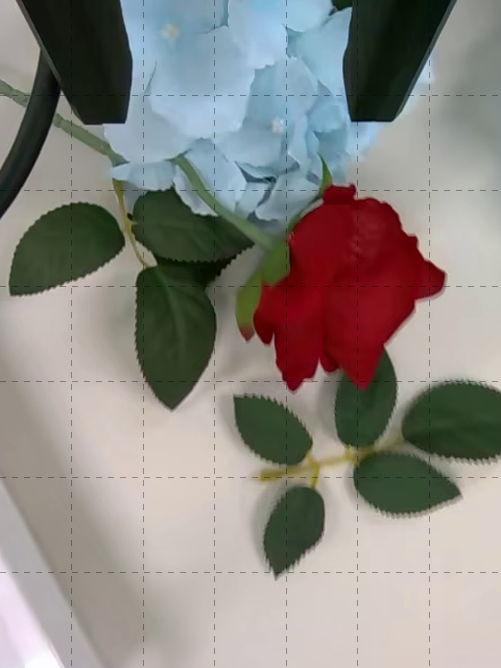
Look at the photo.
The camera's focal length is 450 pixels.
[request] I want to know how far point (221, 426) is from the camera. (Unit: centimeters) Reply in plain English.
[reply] In camera coordinates, point (221, 426) has a depth of 22.5 cm.
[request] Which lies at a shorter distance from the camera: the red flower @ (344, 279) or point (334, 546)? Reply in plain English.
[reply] Between the red flower @ (344, 279) and point (334, 546), the lens is nearest to the red flower @ (344, 279).
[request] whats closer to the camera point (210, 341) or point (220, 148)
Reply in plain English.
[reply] Depth-wise, of point (210, 341) and point (220, 148), the nearer is point (220, 148).
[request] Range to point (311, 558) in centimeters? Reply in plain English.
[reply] The distance between the lens and point (311, 558) is 22.1 cm.
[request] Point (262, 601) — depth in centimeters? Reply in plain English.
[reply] The distance between the camera and point (262, 601) comes out to 21.8 cm.
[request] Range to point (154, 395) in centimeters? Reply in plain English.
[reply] Looking through the camera, point (154, 395) is about 22.4 cm away.
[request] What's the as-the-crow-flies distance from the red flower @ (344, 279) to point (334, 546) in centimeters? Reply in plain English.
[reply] A straight line from the red flower @ (344, 279) to point (334, 546) would be 13.9 cm long.
